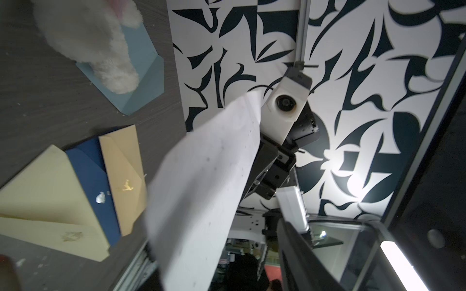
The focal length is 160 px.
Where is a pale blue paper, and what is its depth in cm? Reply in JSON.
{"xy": [148, 62], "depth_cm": 45.0}
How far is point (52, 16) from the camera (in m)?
0.16
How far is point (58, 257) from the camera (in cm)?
26.3
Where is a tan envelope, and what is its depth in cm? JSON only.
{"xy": [118, 142], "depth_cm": 35.6}
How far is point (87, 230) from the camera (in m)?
0.27
